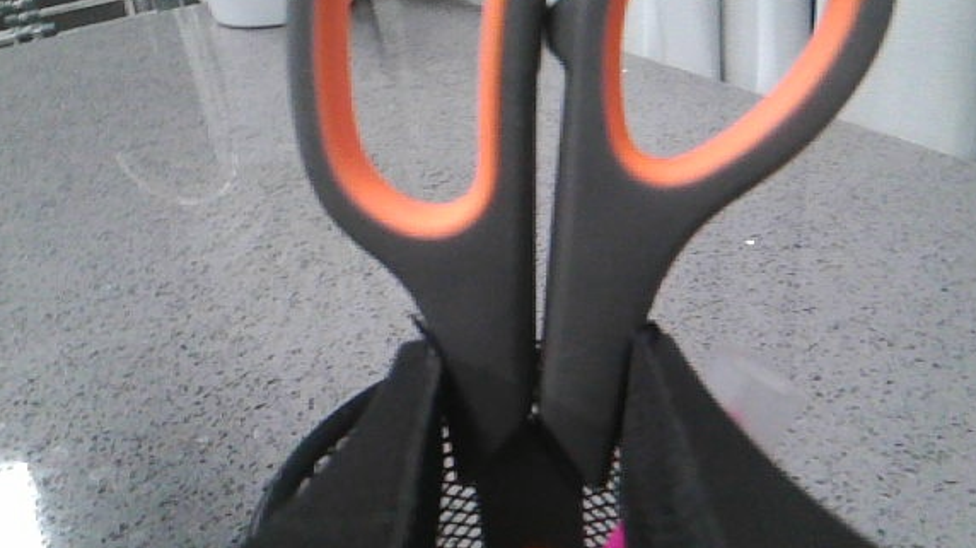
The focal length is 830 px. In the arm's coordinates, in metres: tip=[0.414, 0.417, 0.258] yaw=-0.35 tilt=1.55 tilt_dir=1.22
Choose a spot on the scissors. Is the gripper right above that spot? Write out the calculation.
Scissors: pixel (538, 407)
Going straight down, the gripper lands at: (543, 402)
Error right in the picture ~ -0.001 m
Error up in the picture ~ 0.000 m
Picture right, in the arm's axes = (cos(yaw), sin(yaw)) = (cos(-0.35), sin(-0.35)) = (0.939, -0.343)
Picture up, in the arm's axes = (-sin(yaw), cos(yaw)) = (0.343, 0.939)
Move = error right * picture right + error up * picture up = -0.001 * (0.939, -0.343) + 0.000 * (0.343, 0.939) = (-0.001, 0.000) m
Target = tip + move = (0.414, 0.417) + (-0.001, 0.000) = (0.413, 0.417) m
Length of the move = sqrt((-0.001)**2 + 0.000**2) = 0.001 m
Lined up (within 0.02 m)? 0.001 < 0.02, so yes
